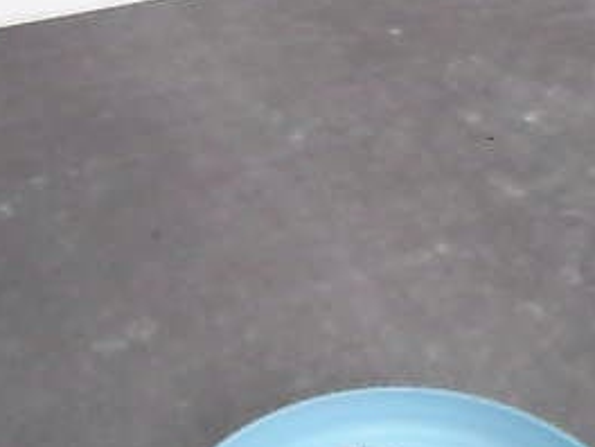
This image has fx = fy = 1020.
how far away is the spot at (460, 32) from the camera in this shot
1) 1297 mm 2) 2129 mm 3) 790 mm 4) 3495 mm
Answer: 3)
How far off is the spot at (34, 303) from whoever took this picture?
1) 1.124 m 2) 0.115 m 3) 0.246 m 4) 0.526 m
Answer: 4)
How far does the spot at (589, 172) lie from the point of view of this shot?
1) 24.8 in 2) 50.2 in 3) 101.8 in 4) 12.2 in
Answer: 1)
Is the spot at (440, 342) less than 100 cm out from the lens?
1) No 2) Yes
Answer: 2)
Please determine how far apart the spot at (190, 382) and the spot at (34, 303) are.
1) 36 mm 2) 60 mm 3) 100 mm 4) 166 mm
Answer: 3)
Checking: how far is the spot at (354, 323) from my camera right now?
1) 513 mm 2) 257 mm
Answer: 1)
